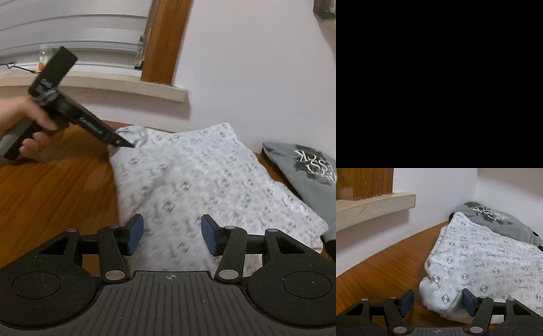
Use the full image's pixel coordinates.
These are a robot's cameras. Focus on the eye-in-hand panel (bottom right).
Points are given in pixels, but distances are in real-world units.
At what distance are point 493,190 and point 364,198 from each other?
0.662 meters

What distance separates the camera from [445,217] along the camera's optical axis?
0.454 m

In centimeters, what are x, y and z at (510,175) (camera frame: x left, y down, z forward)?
(-37.9, -41.4, 53.0)

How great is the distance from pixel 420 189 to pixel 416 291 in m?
0.235

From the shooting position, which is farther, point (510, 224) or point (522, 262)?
point (510, 224)

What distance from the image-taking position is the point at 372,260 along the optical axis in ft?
0.733

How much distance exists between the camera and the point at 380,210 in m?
0.175

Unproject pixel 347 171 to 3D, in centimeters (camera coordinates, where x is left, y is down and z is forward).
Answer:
(14.2, -13.1, 13.5)

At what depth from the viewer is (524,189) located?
527 millimetres

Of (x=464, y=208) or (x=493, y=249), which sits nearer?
(x=493, y=249)

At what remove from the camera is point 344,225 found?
0.432ft

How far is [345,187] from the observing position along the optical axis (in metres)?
0.153

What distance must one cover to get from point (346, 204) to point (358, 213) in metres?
0.024

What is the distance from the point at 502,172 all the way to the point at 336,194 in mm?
726

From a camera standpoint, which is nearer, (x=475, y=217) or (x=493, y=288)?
(x=493, y=288)

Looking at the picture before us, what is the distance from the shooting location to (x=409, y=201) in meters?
0.224

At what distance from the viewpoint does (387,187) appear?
192 millimetres
